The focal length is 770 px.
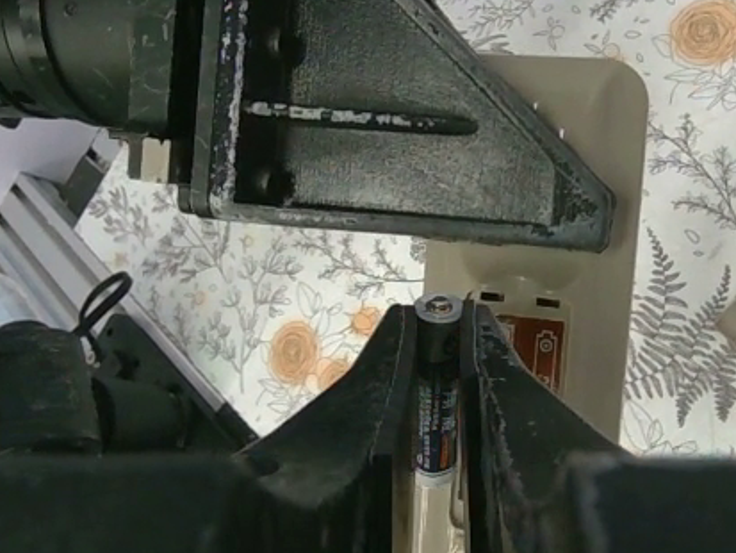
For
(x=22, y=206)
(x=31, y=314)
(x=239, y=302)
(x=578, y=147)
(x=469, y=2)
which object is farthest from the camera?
(x=22, y=206)

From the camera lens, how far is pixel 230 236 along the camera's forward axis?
0.545 metres

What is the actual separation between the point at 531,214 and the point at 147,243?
47.8cm

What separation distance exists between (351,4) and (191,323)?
0.411 metres

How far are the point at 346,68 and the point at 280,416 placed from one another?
350 millimetres

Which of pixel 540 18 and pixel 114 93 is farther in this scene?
pixel 540 18

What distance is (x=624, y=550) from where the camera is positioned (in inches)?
1.27

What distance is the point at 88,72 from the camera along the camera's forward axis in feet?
0.628

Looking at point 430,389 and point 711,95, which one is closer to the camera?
point 430,389

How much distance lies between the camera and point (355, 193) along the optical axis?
169 mm

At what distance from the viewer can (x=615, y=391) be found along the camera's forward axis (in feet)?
0.569

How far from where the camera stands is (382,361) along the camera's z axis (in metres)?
0.112

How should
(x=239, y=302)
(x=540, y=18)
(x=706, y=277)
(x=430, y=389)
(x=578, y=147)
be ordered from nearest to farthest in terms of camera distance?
(x=430, y=389)
(x=578, y=147)
(x=706, y=277)
(x=540, y=18)
(x=239, y=302)

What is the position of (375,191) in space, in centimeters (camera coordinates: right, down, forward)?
(0.2, -1.8, 16.8)

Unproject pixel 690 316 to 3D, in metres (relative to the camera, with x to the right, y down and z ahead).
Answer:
(0.154, 0.019, 0.357)

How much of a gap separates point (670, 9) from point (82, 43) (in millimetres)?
319

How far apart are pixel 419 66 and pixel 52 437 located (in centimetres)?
33.0

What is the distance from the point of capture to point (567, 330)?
17.3 cm

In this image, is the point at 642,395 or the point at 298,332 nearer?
the point at 642,395

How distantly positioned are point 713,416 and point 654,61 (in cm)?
18.5

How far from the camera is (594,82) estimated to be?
0.163 m

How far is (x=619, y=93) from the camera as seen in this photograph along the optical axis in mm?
164

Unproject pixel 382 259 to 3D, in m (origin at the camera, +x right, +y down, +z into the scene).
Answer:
(0.009, -0.011, 0.467)
